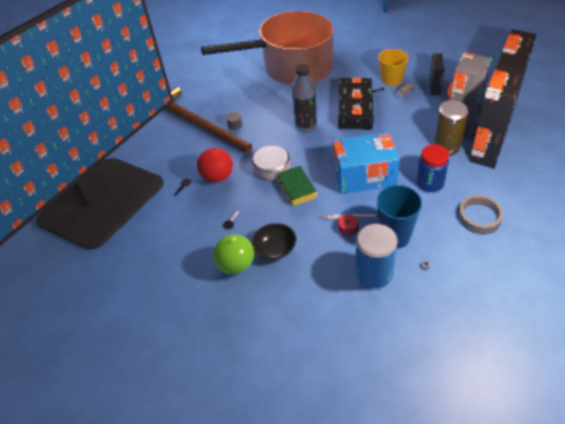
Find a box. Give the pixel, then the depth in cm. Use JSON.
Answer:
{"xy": [470, 86], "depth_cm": 113.0}

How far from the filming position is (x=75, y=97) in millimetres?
1024

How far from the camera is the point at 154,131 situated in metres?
1.341

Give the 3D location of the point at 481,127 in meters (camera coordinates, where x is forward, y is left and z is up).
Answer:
(1.094, -0.439, 0.186)

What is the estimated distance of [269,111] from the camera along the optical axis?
53.45 inches

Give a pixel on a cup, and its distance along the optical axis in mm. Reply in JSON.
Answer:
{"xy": [399, 207], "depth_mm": 1040}

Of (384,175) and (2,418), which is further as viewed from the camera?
(384,175)

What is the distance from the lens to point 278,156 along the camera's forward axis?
1.195 m

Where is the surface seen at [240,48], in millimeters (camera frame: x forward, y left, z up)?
(1350, 105, 422)

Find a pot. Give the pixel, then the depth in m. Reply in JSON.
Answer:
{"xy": [294, 37], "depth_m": 1.523}

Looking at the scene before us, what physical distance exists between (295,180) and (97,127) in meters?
0.408

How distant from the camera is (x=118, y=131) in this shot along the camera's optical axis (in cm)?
114.8

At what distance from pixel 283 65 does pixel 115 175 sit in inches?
19.81

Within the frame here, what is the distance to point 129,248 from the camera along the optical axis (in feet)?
3.633

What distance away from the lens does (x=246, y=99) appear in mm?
1399

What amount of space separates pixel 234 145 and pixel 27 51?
473mm

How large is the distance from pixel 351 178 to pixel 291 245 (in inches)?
7.76

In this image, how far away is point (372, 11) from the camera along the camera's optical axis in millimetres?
1662
